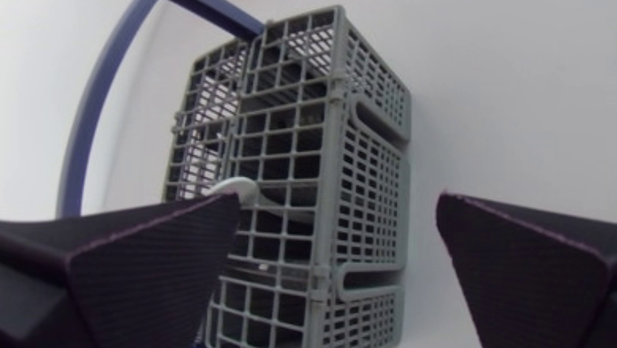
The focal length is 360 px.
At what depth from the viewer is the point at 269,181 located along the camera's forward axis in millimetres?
194

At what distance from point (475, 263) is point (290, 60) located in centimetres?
16.5

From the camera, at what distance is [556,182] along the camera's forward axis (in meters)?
0.205

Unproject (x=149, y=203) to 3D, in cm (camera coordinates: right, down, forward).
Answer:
(-23.4, 5.0, 49.5)

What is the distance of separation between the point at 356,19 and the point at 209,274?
326mm

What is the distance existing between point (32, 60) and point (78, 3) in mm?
149

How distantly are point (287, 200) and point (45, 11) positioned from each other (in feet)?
2.082

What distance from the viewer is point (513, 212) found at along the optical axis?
7.0cm

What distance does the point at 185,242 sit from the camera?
79 millimetres

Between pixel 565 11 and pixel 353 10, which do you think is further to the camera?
pixel 353 10

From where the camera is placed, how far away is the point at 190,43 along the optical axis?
54.8cm

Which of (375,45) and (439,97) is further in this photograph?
(375,45)

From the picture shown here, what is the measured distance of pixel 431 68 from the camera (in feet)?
0.929

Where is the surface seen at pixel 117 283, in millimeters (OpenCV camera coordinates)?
(-33, 20, 54)

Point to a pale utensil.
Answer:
[234, 189]

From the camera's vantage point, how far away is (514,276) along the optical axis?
65 millimetres

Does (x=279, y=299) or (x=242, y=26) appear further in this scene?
(x=242, y=26)

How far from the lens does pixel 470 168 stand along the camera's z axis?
0.246 m
